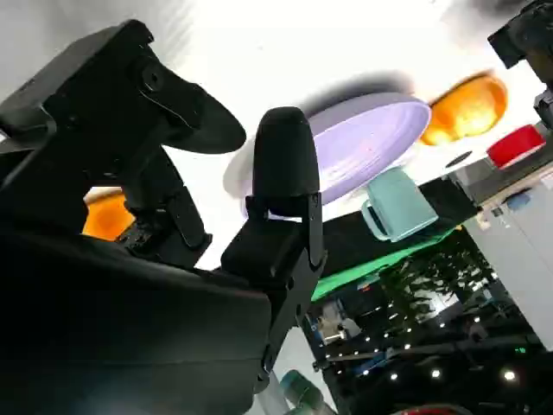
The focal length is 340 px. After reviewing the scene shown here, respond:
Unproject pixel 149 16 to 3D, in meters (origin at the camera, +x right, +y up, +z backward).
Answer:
(-0.052, 0.080, -0.137)

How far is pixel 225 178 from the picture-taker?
0.287 meters

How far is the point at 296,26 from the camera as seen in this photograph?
0.576 ft

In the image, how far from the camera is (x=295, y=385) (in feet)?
4.328

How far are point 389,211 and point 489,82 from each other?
0.719 feet

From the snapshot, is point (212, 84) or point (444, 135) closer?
point (212, 84)

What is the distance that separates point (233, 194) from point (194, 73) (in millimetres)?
160

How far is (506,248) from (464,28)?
257.9cm

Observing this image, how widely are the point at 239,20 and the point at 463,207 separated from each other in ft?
3.737

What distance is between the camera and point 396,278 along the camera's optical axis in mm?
4118

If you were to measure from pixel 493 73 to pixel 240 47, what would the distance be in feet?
1.023

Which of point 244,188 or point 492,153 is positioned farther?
point 492,153

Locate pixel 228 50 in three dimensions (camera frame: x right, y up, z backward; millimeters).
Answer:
(-24, 81, -170)

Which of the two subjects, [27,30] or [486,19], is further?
[486,19]

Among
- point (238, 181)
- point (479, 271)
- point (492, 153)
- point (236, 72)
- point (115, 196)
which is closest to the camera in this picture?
point (236, 72)

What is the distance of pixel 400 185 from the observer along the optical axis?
1.667ft

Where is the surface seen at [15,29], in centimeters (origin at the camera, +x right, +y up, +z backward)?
(-9.4, 6.5, -12.0)

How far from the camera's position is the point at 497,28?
0.268 metres

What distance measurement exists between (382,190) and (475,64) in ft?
0.744

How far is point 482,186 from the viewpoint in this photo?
190.9 centimetres

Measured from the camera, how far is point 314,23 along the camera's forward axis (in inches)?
7.04

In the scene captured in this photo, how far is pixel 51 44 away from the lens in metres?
0.130

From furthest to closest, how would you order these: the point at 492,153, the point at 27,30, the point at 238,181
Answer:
the point at 492,153 > the point at 238,181 > the point at 27,30
